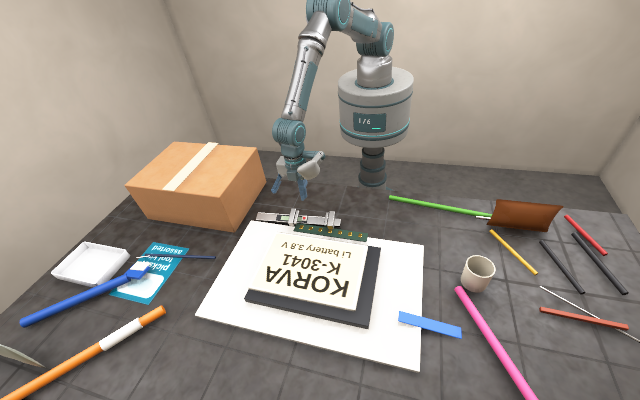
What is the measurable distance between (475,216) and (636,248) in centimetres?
43.9

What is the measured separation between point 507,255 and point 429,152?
163.6cm

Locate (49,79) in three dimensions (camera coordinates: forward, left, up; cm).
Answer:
(154.1, 140.8, 62.7)

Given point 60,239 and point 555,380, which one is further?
point 60,239

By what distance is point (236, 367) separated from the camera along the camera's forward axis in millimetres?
751

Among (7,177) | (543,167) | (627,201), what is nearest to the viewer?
(7,177)

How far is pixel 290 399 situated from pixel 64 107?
1.894m

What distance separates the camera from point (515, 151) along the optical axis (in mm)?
2221

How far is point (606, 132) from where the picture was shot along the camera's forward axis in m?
1.969

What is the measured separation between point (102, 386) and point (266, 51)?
2.162 m

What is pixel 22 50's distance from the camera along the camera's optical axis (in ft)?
4.668

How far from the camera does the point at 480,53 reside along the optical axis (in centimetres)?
185.8

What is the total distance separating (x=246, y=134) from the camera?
9.200 feet

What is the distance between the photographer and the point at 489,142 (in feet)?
7.308

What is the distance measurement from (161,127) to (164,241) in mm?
1515

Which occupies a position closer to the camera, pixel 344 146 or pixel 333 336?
pixel 333 336

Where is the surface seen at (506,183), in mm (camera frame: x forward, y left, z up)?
(2213, -1394, 123)

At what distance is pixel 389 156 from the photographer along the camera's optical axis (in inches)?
100.20

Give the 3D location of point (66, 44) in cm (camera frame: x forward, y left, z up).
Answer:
(159.8, 136.8, 83.9)

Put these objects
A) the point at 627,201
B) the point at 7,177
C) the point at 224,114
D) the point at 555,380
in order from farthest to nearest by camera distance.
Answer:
the point at 224,114 → the point at 627,201 → the point at 7,177 → the point at 555,380

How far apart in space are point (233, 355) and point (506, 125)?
2.255 meters

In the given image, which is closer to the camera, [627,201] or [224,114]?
[627,201]

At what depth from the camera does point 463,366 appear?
703 millimetres
